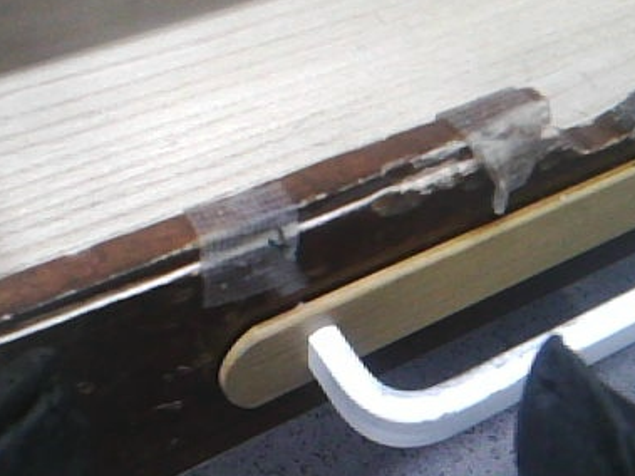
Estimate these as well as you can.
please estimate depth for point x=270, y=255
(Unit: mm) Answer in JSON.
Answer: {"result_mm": 154}
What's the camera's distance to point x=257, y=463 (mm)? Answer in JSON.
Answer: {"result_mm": 321}
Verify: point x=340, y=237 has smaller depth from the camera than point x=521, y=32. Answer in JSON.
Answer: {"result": true}
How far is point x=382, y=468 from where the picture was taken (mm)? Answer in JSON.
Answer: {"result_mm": 319}
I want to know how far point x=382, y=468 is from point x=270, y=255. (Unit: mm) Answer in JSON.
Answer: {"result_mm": 188}
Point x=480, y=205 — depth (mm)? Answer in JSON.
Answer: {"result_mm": 177}
